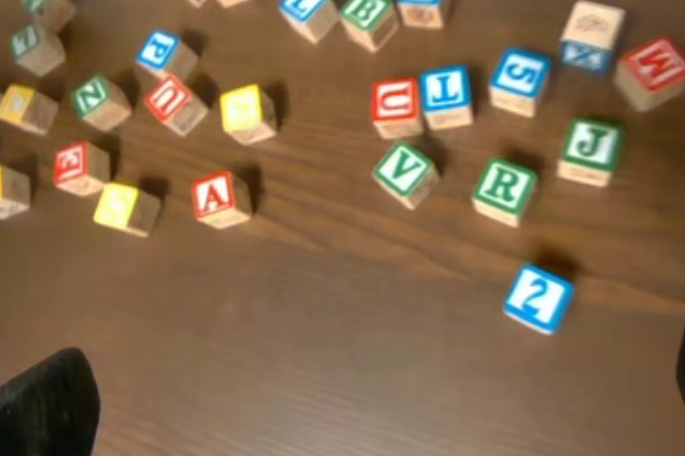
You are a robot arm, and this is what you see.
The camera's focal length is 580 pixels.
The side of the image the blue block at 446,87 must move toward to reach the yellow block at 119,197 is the left.
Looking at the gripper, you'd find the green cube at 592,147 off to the right in this shot.
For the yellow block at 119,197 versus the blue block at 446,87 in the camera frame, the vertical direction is down.
